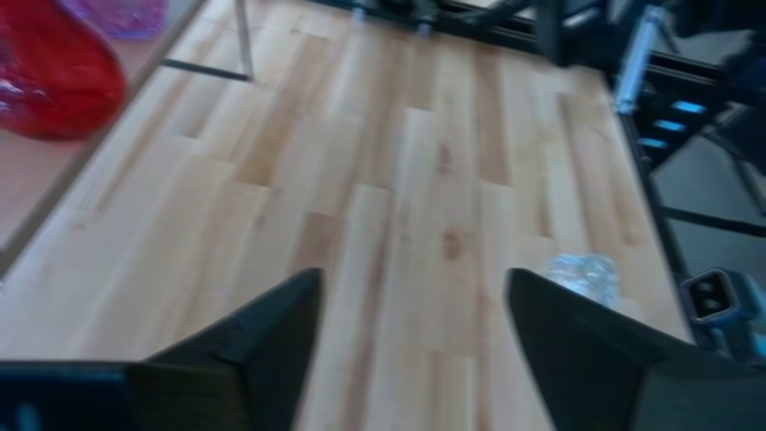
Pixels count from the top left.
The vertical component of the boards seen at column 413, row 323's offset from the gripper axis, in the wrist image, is 0.150 m down.
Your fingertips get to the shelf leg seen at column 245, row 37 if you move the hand 0.172 m left, 0.100 m up and 0.387 m forward.
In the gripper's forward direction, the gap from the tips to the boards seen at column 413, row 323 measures 0.197 m.
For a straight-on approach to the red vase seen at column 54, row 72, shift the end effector 0.176 m left and 0.059 m up.
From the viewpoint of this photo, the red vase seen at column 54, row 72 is 0.192 m away.
